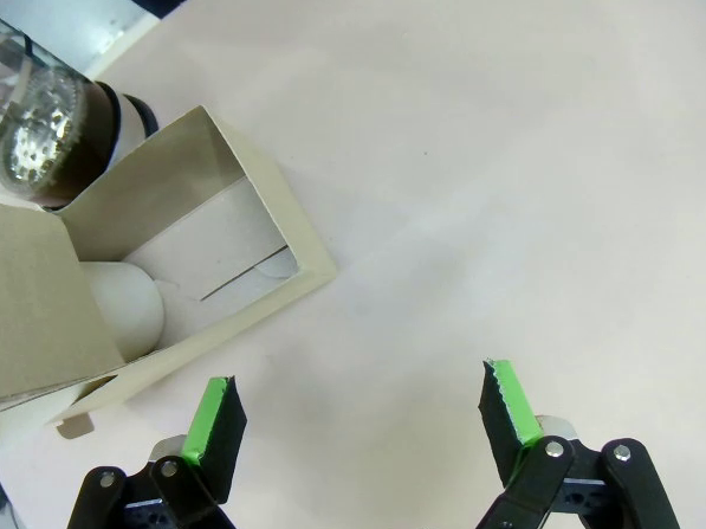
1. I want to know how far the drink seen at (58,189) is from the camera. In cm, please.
20.7cm
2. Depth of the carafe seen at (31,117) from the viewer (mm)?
170mm
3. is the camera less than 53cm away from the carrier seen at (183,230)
yes
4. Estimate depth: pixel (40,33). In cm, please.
149.4cm
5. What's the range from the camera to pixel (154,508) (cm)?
8.4cm
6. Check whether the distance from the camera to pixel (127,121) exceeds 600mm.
no
